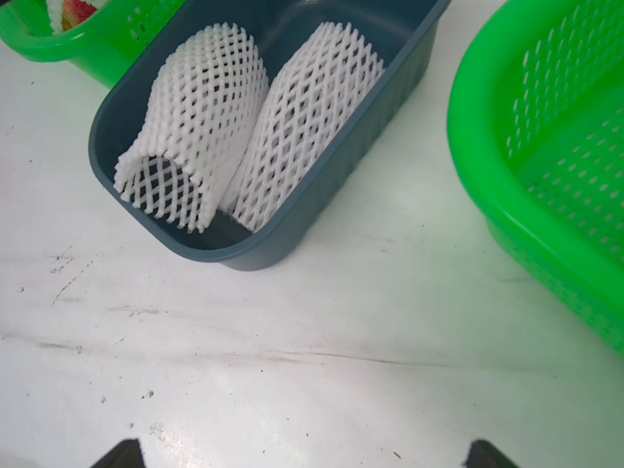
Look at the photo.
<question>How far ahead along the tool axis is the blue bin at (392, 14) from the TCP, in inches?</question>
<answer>10.1 inches</answer>
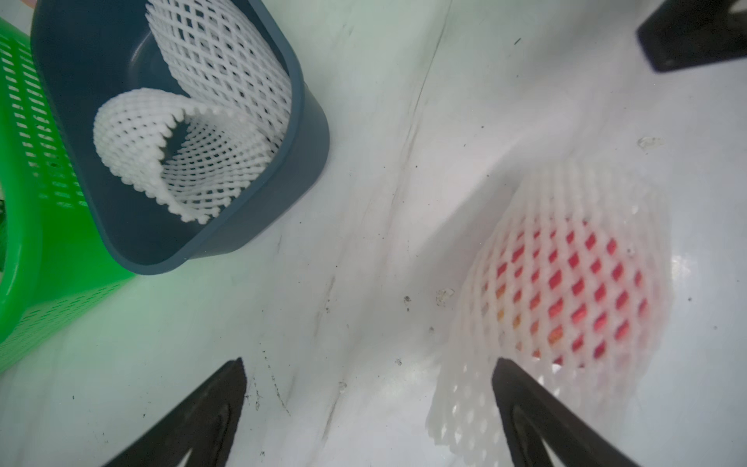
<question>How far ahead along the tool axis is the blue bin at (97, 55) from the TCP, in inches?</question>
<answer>8.2 inches</answer>
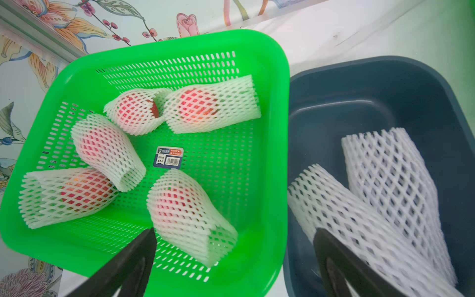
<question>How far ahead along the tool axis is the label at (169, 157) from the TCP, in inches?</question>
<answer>7.0 inches</answer>
